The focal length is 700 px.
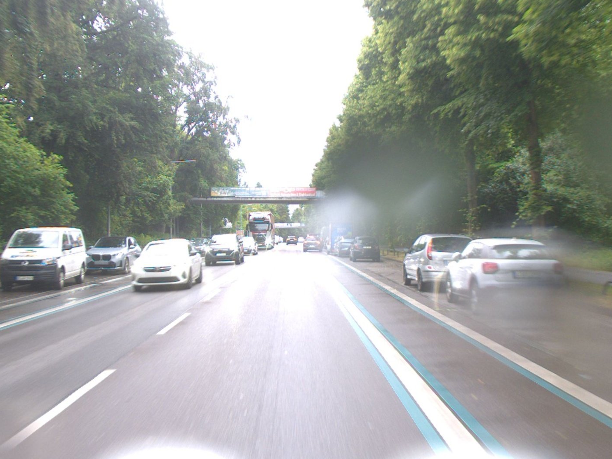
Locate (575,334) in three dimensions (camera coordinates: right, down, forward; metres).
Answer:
(4.37, 1.63, 11.34)

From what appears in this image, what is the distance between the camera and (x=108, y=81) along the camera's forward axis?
1571 inches

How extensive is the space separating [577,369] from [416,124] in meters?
22.1

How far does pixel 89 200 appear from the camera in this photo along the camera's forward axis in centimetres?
4006

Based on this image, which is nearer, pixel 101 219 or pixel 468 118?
pixel 468 118

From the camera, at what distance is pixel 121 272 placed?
1252 inches

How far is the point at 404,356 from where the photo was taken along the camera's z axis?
29.9ft

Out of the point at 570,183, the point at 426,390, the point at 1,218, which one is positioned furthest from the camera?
the point at 570,183

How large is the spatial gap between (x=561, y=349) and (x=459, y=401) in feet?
12.0

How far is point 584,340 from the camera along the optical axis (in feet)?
35.4

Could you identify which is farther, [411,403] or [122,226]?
[122,226]

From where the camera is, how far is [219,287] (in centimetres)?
2090

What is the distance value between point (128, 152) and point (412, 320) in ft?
97.5

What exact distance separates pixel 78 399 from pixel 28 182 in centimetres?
2602

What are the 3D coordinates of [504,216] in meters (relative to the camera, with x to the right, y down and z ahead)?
(12.84, -0.77, 45.42)

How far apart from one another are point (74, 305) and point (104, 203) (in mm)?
23949

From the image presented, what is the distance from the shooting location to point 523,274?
13725mm

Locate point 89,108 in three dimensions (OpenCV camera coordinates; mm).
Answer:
(-11223, -5964, 36532)

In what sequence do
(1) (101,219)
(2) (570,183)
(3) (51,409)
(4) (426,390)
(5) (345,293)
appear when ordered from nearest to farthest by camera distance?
1. (3) (51,409)
2. (4) (426,390)
3. (5) (345,293)
4. (2) (570,183)
5. (1) (101,219)

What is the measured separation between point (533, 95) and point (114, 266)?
19.7 metres

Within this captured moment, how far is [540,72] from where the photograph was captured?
18.4 meters

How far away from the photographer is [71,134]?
36.6 meters

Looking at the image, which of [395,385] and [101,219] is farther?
[101,219]
